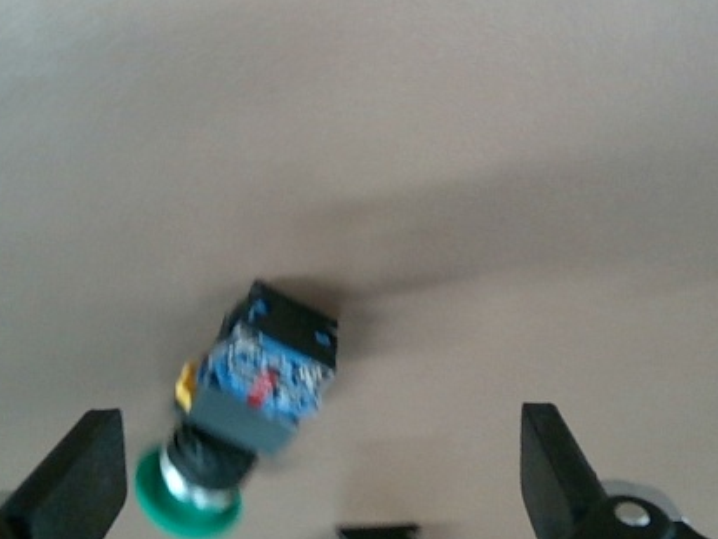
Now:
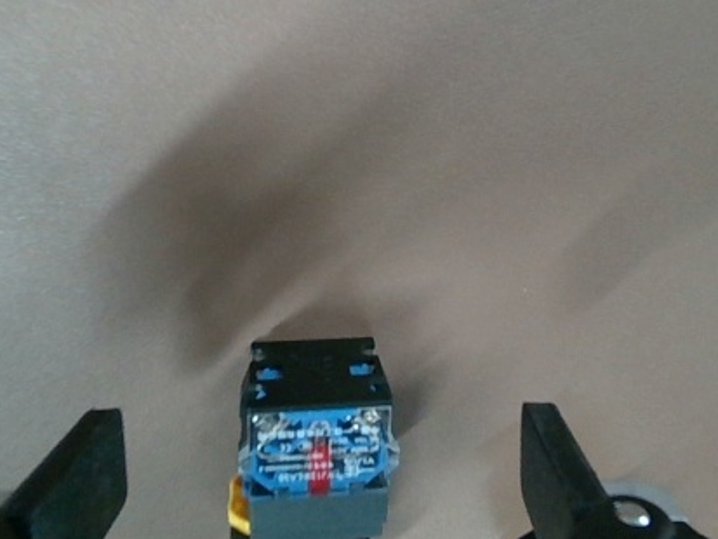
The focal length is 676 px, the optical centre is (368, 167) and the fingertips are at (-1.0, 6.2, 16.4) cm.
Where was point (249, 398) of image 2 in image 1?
[241, 313]
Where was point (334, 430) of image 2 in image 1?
[287, 368]
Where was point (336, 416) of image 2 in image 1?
[293, 359]
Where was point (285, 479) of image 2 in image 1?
[237, 382]
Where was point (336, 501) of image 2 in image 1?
[260, 418]
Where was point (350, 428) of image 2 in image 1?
[297, 373]
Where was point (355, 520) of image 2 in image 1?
[264, 437]
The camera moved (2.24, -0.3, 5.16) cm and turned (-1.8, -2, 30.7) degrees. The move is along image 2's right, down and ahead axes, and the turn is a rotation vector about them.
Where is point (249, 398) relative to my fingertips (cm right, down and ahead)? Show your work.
Match in image 1: (241, 313)
Lens distortion: small
With the camera's turn undone = (241, 313) rotated by (1.8, 2, -30.7) degrees = (351, 329)
Shift in x = 351 − 249 = 102 px
Pixels from centre = 351 − 368 = -17 px
Depth = (focal length × move right − pixels from centre × move ahead) / shift = (676 × 2.24 − (-17) × 5.16) / 102 = (1514.24 − (-87.72)) / 102 = 1601.96 / 102 = 15.7 cm
Right of the camera = (x − centre x) × depth / focal length = (249 − 368) × 15.7 / 676 = -2.8 cm
Down from the camera = (y − centre y) × depth / focal length = (398 − 167) × 15.7 / 676 = 5.4 cm
From the fingertips = (right, down, depth) − fingertips = (-2.8, 5.4, 15.7) − (-1.0, 6.2, 16.4) = (-1.8, -0.8, -0.7) cm
Is that point where the fingertips would close? yes
